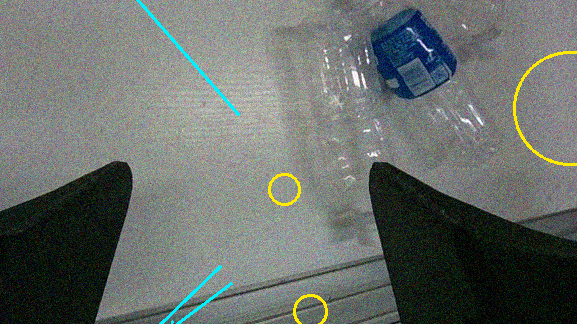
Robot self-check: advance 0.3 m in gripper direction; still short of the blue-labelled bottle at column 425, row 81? No.
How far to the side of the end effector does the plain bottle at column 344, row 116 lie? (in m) right by 0.084
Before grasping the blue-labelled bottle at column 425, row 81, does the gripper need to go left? No.
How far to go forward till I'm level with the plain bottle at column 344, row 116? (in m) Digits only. 0.173
